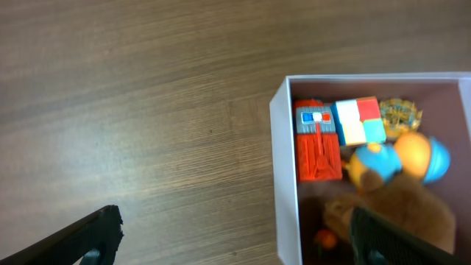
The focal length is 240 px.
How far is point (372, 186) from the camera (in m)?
0.257
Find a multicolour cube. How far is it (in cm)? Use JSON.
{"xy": [355, 112], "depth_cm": 26.7}
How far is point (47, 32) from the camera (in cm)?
32.5
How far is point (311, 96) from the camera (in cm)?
28.4
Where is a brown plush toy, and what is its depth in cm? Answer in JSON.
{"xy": [399, 199], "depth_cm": 23.4}
